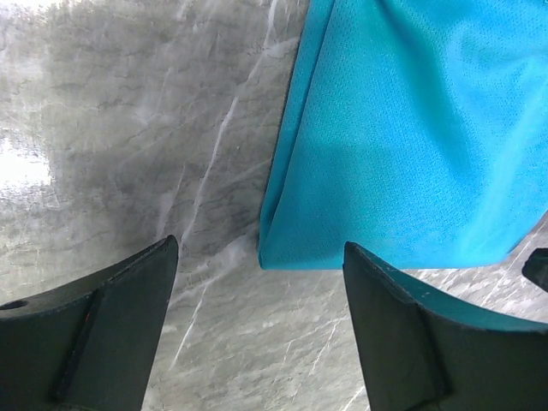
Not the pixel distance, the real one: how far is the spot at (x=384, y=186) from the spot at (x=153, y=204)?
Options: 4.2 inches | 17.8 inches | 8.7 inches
4.2 inches
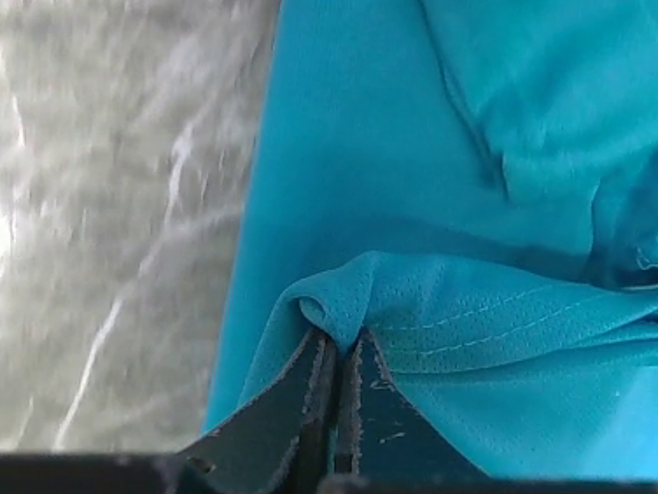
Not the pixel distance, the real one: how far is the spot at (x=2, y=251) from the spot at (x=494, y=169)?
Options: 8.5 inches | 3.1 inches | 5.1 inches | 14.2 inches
5.1 inches
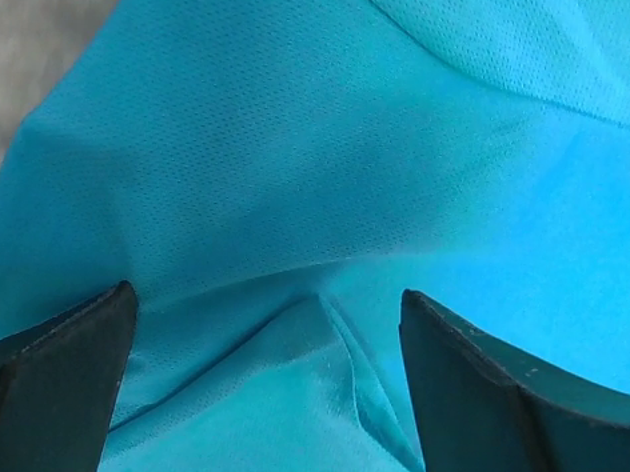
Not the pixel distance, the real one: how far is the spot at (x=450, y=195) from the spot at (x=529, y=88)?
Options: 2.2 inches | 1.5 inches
1.5 inches
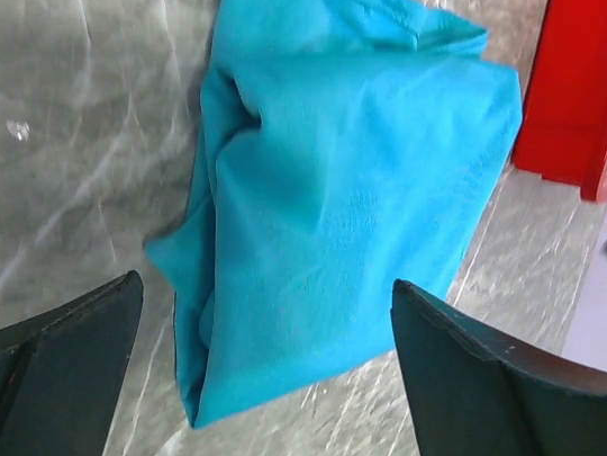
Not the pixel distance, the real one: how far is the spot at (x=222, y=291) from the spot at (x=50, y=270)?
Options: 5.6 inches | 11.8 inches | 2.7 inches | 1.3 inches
2.7 inches
